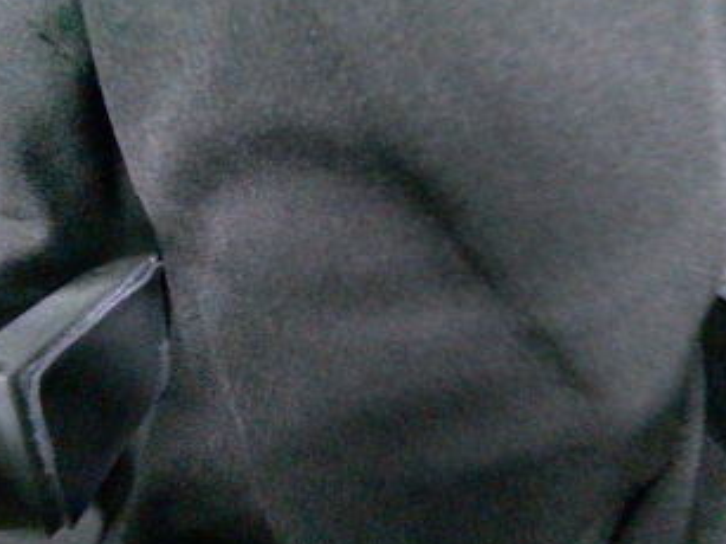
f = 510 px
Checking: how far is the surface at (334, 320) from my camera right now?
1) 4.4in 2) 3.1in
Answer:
2
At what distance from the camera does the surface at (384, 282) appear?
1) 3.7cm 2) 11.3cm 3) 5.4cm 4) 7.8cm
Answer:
4
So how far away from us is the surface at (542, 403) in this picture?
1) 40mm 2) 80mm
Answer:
2
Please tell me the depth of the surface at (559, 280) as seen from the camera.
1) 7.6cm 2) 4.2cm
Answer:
1
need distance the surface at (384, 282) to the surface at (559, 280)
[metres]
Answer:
0.026m
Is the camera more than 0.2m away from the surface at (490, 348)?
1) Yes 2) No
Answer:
2
